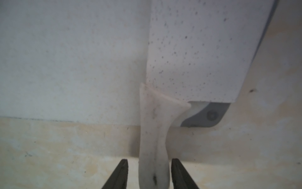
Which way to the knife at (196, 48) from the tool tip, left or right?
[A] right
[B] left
[A]
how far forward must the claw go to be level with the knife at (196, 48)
0.8 cm.
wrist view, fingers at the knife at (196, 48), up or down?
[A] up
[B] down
[A]
